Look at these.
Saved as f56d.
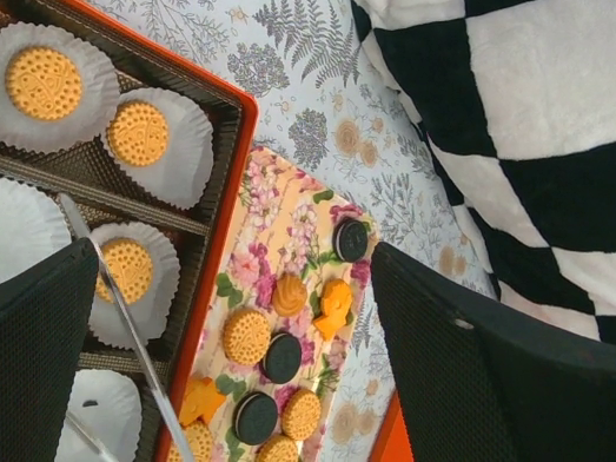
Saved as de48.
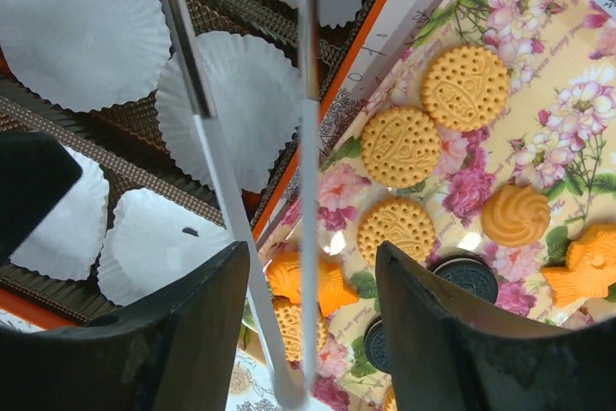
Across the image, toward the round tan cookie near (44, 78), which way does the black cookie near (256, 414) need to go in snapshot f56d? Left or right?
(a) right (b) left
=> b
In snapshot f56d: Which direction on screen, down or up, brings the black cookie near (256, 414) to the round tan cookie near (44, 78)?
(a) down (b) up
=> b
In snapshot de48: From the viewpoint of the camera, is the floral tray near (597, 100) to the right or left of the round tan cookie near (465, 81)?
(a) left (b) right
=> b
